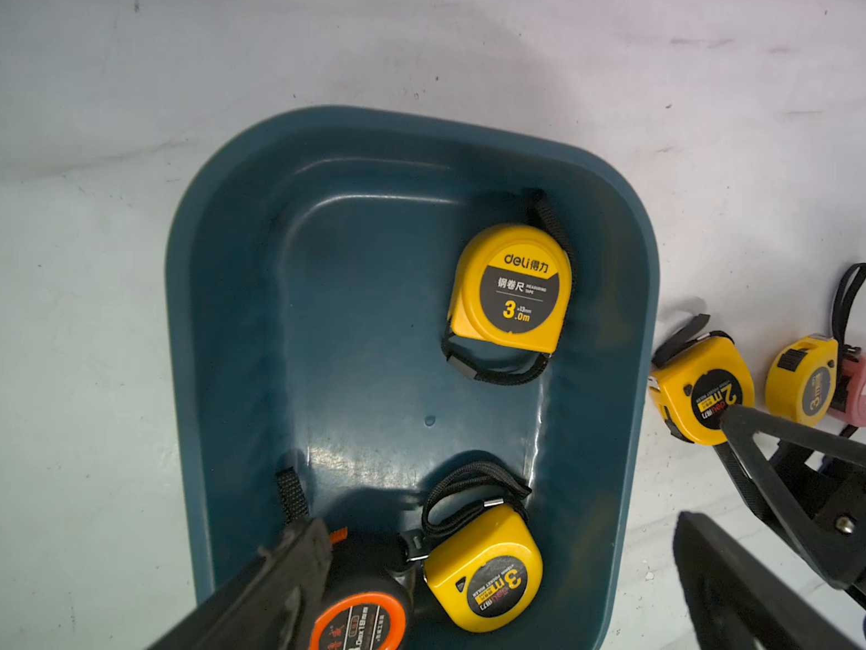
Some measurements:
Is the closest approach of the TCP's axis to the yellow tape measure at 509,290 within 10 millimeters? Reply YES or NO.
NO.
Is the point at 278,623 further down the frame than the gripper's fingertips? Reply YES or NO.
YES.
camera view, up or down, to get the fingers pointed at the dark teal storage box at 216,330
Up.
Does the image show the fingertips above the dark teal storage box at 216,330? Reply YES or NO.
NO.
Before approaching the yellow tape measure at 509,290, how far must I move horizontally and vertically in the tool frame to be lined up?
Right by 11 millimeters, up by 22 millimeters.
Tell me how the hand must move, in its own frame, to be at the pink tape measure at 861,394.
Right by 303 millimeters, down by 99 millimeters, forward by 180 millimeters.
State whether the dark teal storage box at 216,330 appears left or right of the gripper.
Left.
